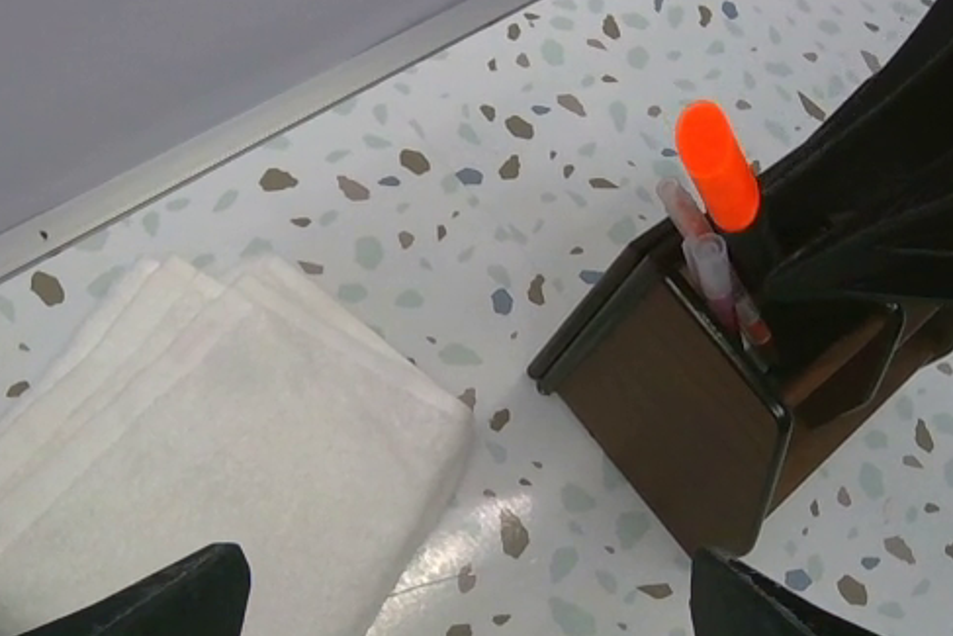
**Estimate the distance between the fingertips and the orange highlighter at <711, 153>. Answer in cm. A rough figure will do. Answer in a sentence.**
The orange highlighter at <711, 153> lies roughly 15 centimetres from the fingertips.

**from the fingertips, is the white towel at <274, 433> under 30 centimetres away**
yep

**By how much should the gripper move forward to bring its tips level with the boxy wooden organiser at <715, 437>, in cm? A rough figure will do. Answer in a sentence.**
Projected onto the approach axis, the distance from the fingertips to the boxy wooden organiser at <715, 437> comes to 13 centimetres.

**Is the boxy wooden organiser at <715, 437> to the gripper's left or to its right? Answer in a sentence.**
Relative to the gripper, the boxy wooden organiser at <715, 437> is on the right.

